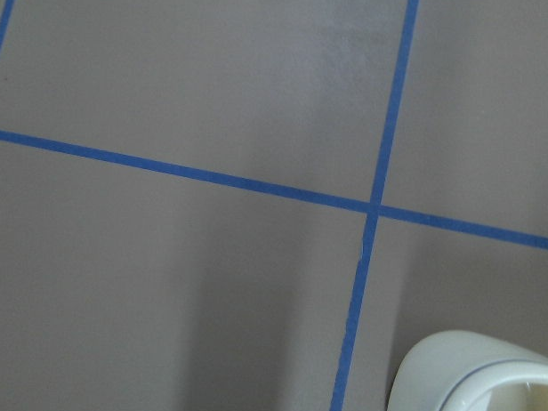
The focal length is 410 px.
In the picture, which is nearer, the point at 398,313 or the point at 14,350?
the point at 398,313

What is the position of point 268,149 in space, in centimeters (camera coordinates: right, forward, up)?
(-0.6, 38.8, 5.3)

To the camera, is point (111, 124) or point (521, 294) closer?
point (521, 294)

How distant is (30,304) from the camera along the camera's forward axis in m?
0.391

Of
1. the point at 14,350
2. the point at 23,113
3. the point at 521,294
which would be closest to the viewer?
the point at 521,294

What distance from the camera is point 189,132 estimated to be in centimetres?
39.6

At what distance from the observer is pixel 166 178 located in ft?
1.290

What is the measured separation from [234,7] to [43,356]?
1.254 ft

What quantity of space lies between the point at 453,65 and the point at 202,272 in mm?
302

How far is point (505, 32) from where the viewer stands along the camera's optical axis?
381 mm

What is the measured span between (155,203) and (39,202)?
117mm

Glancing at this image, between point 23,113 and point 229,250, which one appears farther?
point 23,113

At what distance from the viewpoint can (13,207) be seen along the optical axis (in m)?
0.403

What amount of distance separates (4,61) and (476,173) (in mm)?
481

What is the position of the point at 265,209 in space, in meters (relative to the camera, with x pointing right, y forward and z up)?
(-0.008, 0.382, -0.004)

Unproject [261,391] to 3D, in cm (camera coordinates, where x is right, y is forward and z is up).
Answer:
(-1.1, 36.4, -16.4)

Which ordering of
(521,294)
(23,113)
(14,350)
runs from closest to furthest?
(521,294) < (14,350) < (23,113)

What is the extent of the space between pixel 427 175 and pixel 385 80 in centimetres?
9.7

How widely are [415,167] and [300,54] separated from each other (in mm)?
153

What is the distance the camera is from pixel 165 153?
1.300 ft

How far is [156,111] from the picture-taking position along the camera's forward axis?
40.2 cm

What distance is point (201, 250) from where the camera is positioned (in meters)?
0.383

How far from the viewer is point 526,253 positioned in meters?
0.359
